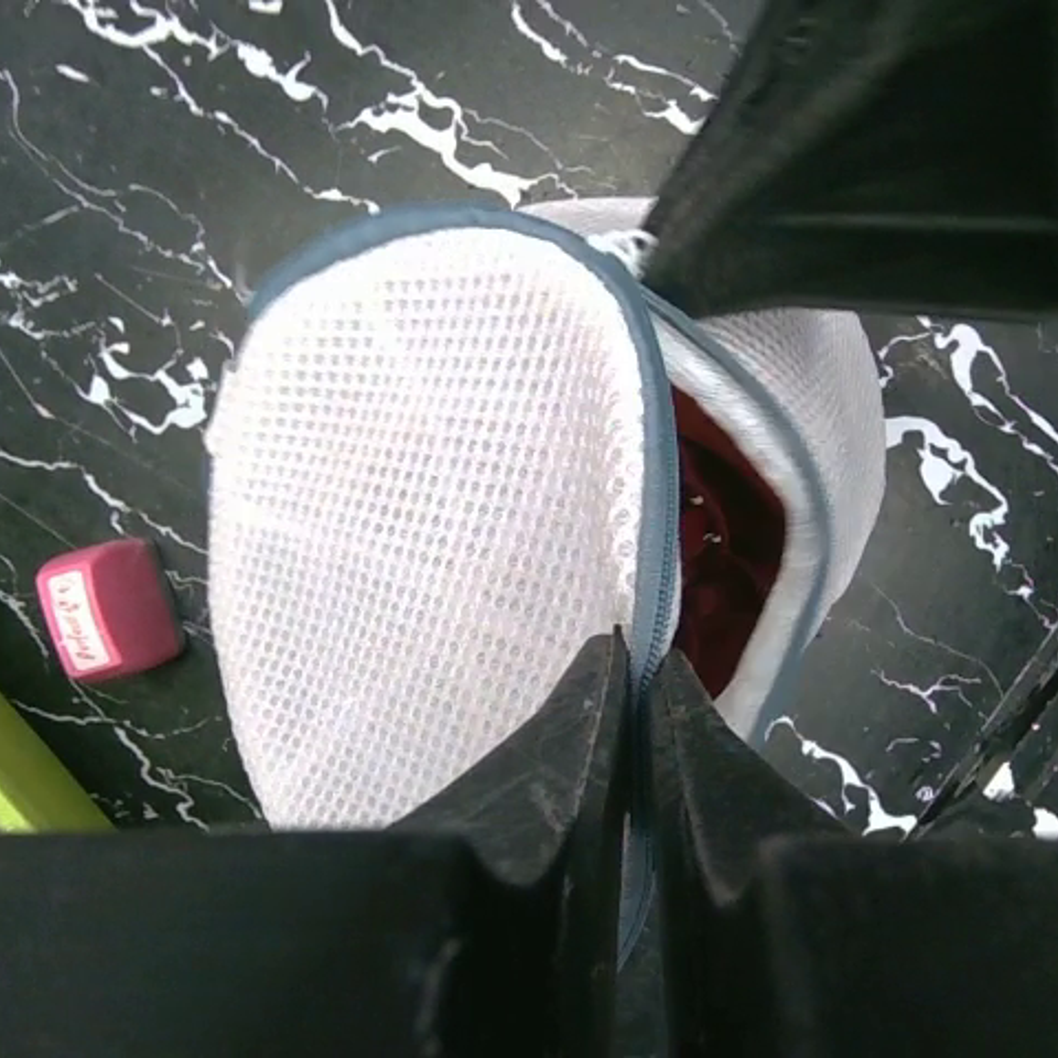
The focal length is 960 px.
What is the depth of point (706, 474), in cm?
18.1
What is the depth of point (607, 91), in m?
0.347
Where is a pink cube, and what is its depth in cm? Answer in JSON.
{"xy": [106, 605], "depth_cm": 28.7}
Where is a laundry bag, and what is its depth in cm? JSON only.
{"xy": [534, 463], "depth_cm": 16.4}
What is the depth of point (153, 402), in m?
0.331
